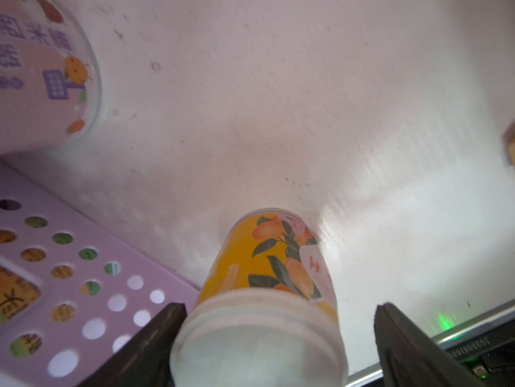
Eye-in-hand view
> How far to go forward till I'm level with the lilac basket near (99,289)?
1.6 centimetres
> How far must I translate sideways so my jaws align with the lilac basket?
9.7 centimetres left
